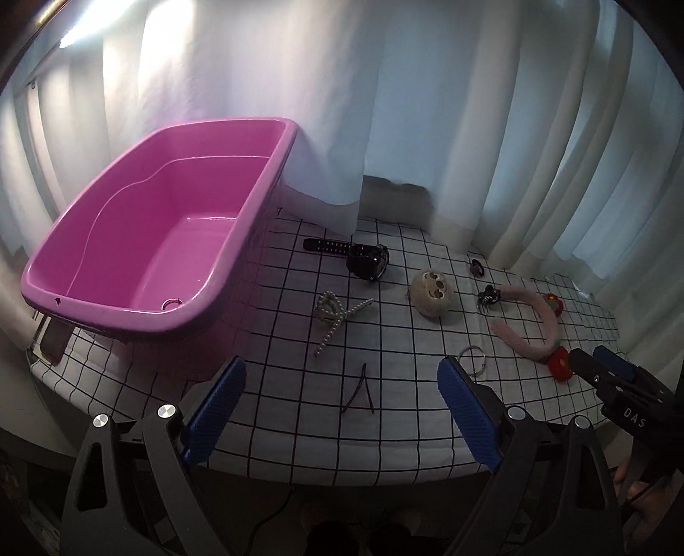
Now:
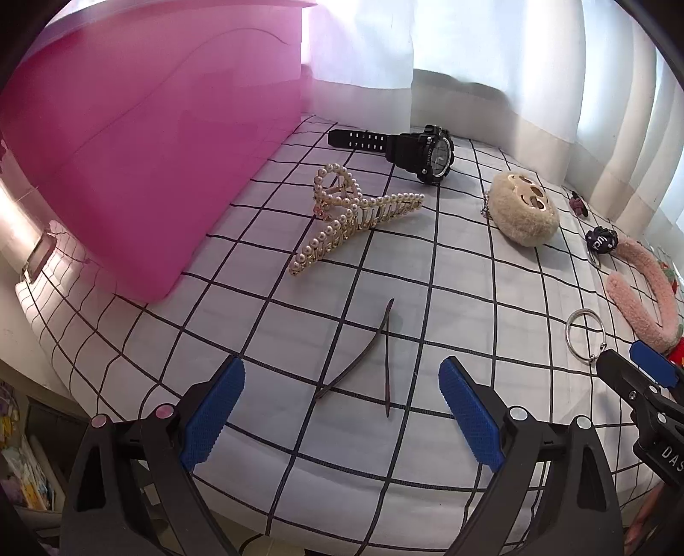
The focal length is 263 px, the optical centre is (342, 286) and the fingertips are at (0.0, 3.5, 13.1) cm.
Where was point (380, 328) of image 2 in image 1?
[361, 376]
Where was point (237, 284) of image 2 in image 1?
[282, 364]
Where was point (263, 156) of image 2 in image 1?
[259, 262]
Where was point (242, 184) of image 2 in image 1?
[251, 288]
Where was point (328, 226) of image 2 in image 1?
[330, 331]
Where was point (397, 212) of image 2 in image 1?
[359, 310]
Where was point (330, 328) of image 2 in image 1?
[338, 380]
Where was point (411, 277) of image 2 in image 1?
[370, 347]
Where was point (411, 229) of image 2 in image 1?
[366, 318]
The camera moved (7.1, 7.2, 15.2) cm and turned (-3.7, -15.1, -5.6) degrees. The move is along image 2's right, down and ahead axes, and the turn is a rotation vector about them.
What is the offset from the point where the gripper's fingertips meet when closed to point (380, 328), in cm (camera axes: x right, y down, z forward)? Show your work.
Match in image 1: (361, 376)
Lens distortion: small
Corrected for the turn = (361, 376) rotated by (3.7, 15.1, 5.6) degrees = (424, 366)
Parallax in x = 424 - 380 = 44 px
Pixels from centre = 424 - 342 = 82 px
Depth = (focal length * move right - pixels from centre * move ahead) / parallax = (263 * 7.1 - 82 * 15.2) / 44 = (1867.3 - 1246.4) / 44 = 620.9 / 44 = 14.1 cm
Right of the camera = (x - centre x) * depth / focal length = (380 - 342) * 14.1 / 263 = 2.0 cm
Down from the camera = (y - centre y) * depth / focal length = (328 - 286) * 14.1 / 263 = 2.3 cm
From the fingertips = (right, down, depth) - fingertips = (2.0, 2.3, 14.1) - (0.0, 3.5, 13.1) = (2.0, -1.2, 1.0) cm
If I closed now, would that point be between the fingertips? maybe
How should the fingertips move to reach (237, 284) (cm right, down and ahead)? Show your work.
Match in image 1: (282, 364)
Lens distortion: small
Corrected for the turn = (282, 364) rotated by (3.7, 15.1, 5.6) degrees = (346, 341)
Parallax in x = 346 - 237 = 109 px
Pixels from centre = 346 - 342 = 4 px
Depth = (focal length * move right - pixels from centre * move ahead) / parallax = (263 * 7.1 - 4 * 15.2) / 109 = (1867.3 - 60.8) / 109 = 1806.5 / 109 = 16.6 cm
Right of the camera ~ -7.0 cm
Down from the camera ~ -0.1 cm
From the fingertips = (right, down, depth) - fingertips = (-7.0, -0.1, 16.6) - (0.0, 3.5, 13.1) = (-7.0, -3.6, 3.5) cm
If I closed now, would that point be between the fingertips? no
